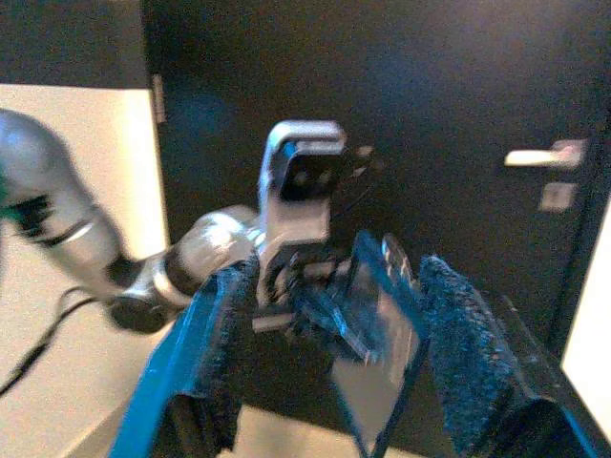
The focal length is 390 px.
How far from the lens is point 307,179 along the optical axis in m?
0.23

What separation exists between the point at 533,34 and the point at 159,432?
3.043 ft

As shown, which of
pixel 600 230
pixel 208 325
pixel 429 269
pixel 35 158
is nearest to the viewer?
pixel 208 325

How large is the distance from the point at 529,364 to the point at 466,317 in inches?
0.60

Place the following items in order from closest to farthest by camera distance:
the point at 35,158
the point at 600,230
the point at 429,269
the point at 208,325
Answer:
the point at 208,325 < the point at 429,269 < the point at 35,158 < the point at 600,230

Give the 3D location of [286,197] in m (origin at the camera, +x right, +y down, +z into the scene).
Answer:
(-0.013, -0.018, 0.253)

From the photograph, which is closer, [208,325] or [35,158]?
[208,325]

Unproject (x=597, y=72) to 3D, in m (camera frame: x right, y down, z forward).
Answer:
(0.556, -0.290, 0.736)

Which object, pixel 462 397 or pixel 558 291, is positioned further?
pixel 558 291

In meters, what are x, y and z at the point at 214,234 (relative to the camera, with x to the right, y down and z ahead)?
(-0.078, 0.008, 0.327)

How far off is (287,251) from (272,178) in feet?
0.16

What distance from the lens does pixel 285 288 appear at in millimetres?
251

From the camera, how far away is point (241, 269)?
10.1 cm

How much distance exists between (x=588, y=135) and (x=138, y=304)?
0.86 metres

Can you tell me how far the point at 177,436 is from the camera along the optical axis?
0.221 feet

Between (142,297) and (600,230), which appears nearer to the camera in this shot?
(142,297)

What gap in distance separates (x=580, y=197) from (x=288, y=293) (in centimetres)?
79.9

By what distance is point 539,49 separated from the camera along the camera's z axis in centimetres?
75.5

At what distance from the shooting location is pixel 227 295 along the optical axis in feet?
0.29

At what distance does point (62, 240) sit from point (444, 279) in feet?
1.14

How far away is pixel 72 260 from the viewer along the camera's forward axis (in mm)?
352

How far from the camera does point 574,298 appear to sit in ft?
2.69

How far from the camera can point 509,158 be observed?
0.81m
